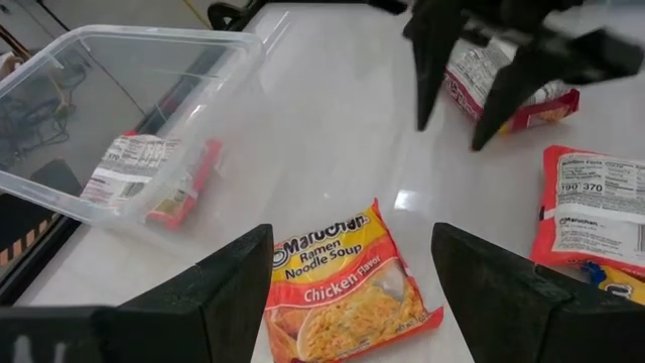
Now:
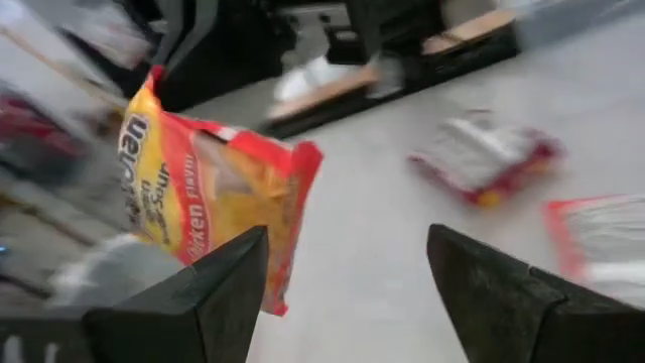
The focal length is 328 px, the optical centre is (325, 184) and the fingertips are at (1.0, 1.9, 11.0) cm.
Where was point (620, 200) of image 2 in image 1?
[616, 161]
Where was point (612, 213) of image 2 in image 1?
[608, 169]
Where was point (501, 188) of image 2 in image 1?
[513, 121]
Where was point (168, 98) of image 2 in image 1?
out of view
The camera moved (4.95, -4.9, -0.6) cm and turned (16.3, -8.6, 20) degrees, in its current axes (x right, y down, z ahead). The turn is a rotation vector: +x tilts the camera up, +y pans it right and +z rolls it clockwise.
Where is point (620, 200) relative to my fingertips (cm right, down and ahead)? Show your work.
In image 1: (616, 161)
Lens distortion: small
Corrected for the turn = (616, 161) rotated by (-16.3, 8.6, -20) degrees = (694, 135)
Disparity in x = 694 - 620 = 74 px
Pixels from centre = 694 - 325 = 369 px
Depth = (focal length * move right - pixels from centre * move ahead) / disparity = (328 * 4.95 - 369 * (-0.6)) / 74 = (1623.6 - (-221.4)) / 74 = 1845 / 74 = 24.9 cm
Right of the camera: about 22.8 cm
Down from the camera: about 1.2 cm
Offset = (right, down, depth) - fingertips = (22.8, 1.2, 24.9) - (1.0, 1.9, 11.0) = (21.8, -0.7, 13.9) cm
Between the fingers? no
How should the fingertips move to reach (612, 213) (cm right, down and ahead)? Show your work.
In image 1: (608, 169)
Lens distortion: small
Corrected for the turn = (608, 169) rotated by (-16.3, 8.6, -20) degrees = (690, 146)
Disparity in x = 690 - 612 = 78 px
Pixels from centre = 690 - 325 = 365 px
Depth = (focal length * move right - pixels from centre * move ahead) / disparity = (328 * 4.95 - 365 * (-0.6)) / 78 = (1623.6 - (-219)) / 78 = 1842.6 / 78 = 23.6 cm
Right of the camera: about 21.0 cm
Down from the camera: about 2.1 cm
Offset = (right, down, depth) - fingertips = (21.0, 2.1, 23.6) - (1.0, 1.9, 11.0) = (20.0, 0.2, 12.6) cm
Between the fingers? no
